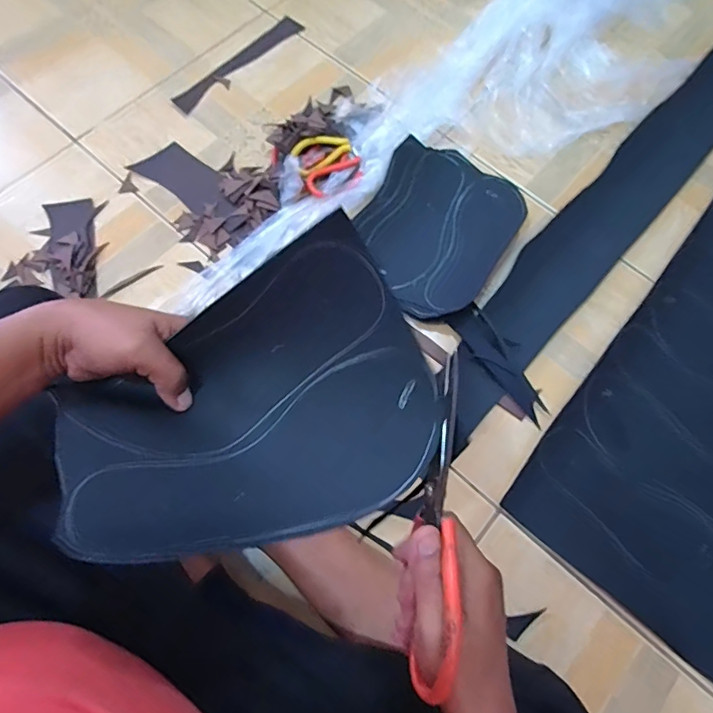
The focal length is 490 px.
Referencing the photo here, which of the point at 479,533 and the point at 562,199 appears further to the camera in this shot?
the point at 562,199

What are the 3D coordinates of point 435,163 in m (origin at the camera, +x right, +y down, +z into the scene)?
(0.117, -0.286, 0.732)

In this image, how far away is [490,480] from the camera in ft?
1.92

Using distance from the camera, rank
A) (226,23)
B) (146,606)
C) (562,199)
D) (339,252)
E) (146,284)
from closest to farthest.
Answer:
(339,252)
(146,606)
(146,284)
(562,199)
(226,23)

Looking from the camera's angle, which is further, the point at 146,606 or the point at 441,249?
the point at 441,249

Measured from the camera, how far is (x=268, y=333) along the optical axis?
0.35 meters

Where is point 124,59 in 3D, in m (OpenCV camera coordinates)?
(-0.391, -0.499, 0.832)

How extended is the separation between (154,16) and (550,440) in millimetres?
944

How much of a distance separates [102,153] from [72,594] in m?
0.60

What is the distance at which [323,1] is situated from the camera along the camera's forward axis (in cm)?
87.0

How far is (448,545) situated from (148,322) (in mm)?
244

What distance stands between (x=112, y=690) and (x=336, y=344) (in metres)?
0.26

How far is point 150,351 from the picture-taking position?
0.33 m

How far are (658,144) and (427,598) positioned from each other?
0.77 meters

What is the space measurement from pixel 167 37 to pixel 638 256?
33.16 inches

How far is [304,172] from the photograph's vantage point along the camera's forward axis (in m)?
0.71

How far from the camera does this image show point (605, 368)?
25.01 inches

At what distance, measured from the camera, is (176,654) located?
0.43 meters

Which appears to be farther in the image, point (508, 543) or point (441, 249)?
point (441, 249)

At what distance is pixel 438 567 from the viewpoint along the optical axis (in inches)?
11.76

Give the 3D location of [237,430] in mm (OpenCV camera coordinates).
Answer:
(-83, 52, 347)

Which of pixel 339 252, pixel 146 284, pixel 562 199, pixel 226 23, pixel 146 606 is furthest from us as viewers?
pixel 226 23

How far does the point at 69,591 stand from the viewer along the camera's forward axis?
1.388 ft
